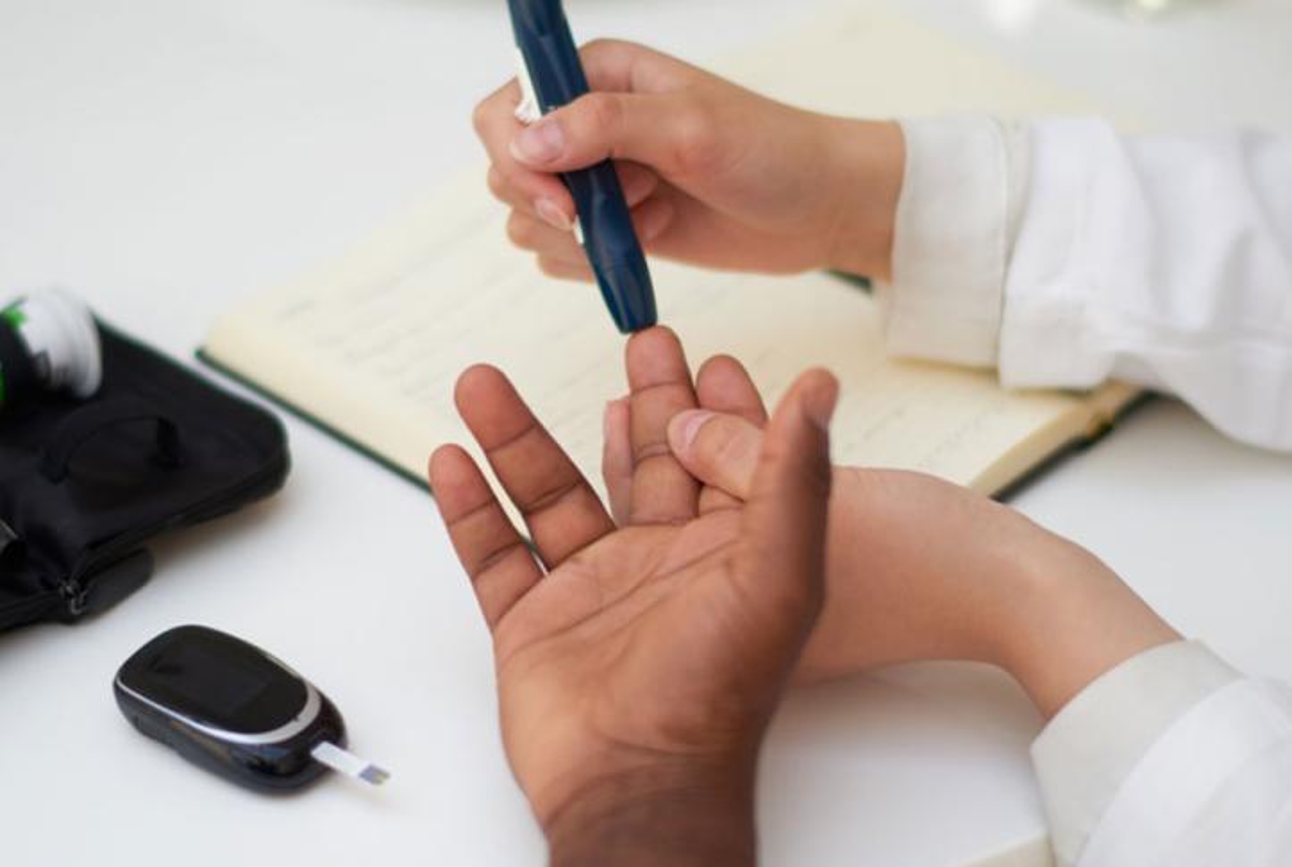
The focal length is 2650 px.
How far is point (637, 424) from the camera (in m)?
0.91
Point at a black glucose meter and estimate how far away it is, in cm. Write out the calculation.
Location: (234, 712)
Edge pixels: (127, 662), (385, 780)
Size in the image = sqrt((385 - 127)^2 + (780 - 662)^2) = 284 px
Actual size ≈ 9.0 cm
Distance = focal length * actual size / size in the image = 2650 * 9.0 / 284 = 84.0 cm
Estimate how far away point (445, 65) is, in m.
1.21
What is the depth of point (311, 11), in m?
1.25
